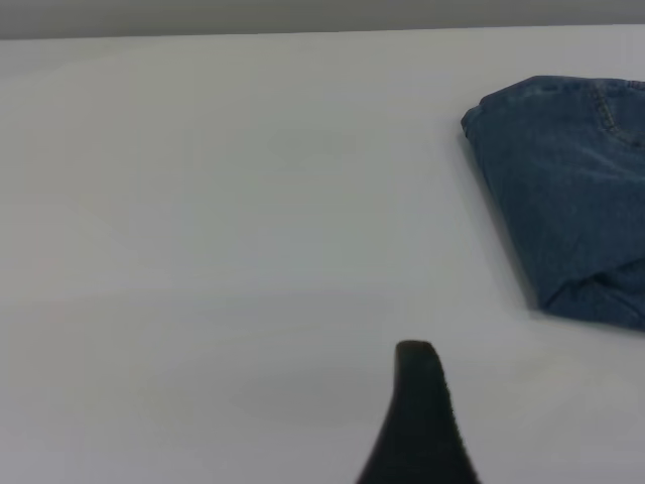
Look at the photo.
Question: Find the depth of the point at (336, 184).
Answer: About 22.2 in

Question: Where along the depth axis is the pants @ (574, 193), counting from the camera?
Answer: About 20.9 in

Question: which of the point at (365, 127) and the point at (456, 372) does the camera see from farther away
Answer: The point at (365, 127)

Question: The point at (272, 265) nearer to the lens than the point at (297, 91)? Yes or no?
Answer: Yes

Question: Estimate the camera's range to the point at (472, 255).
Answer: About 20.5 in

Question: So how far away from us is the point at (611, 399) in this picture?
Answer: About 17.7 in

